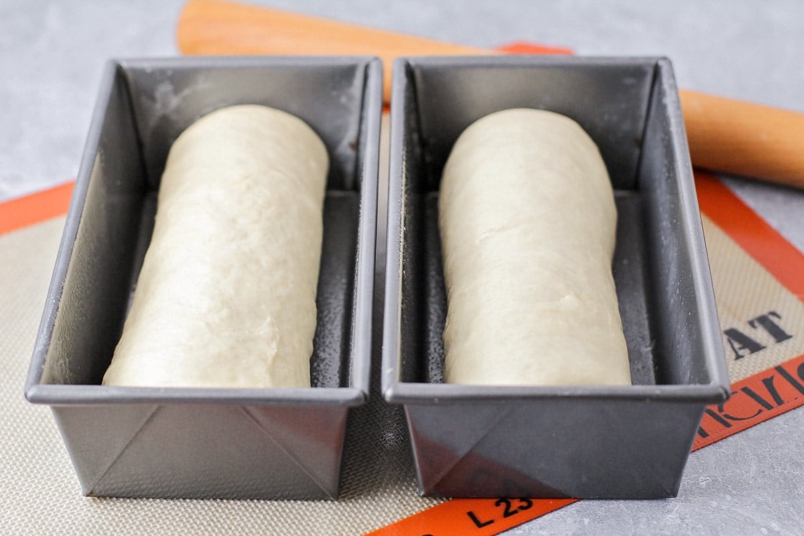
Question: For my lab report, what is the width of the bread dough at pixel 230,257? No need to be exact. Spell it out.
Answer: seven centimetres

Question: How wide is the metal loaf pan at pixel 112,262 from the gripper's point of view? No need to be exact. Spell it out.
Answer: thirteen centimetres

